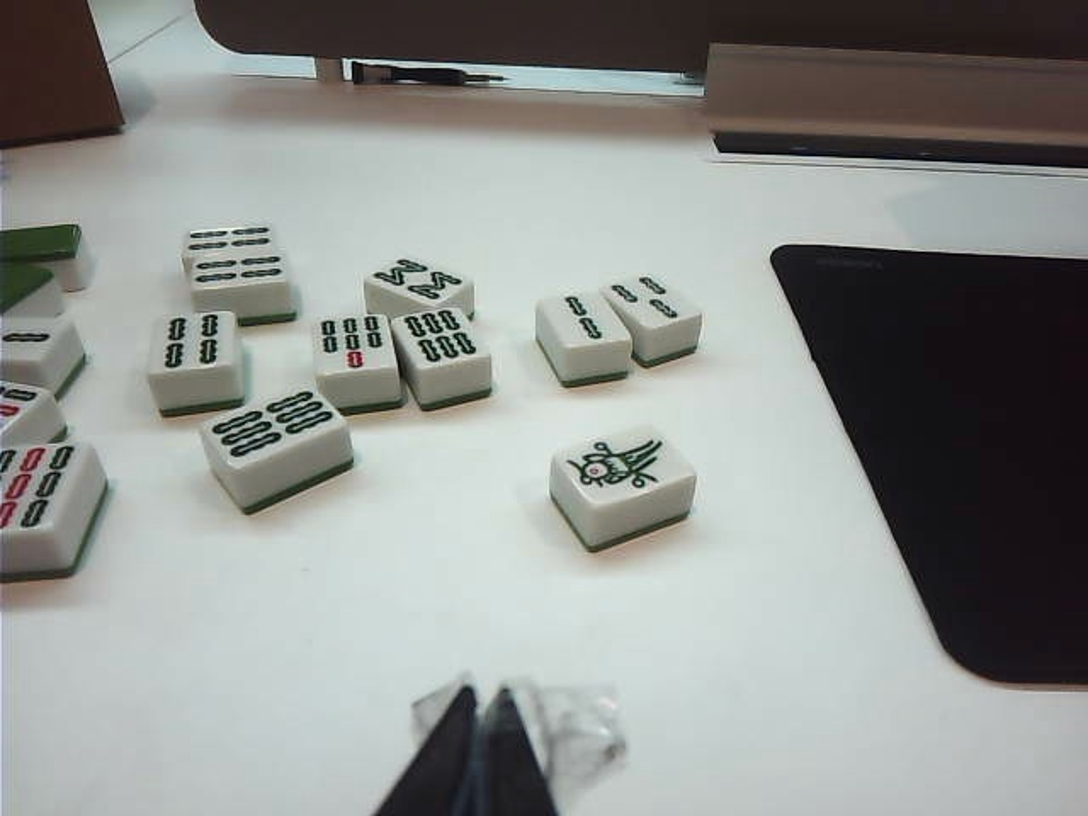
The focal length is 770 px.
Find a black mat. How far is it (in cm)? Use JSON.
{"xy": [951, 444], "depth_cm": 31.9}
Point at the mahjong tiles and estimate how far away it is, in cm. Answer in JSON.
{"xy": [623, 485], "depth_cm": 26.3}
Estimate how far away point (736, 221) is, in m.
0.487
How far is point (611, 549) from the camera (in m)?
0.269
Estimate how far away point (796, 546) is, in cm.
27.4
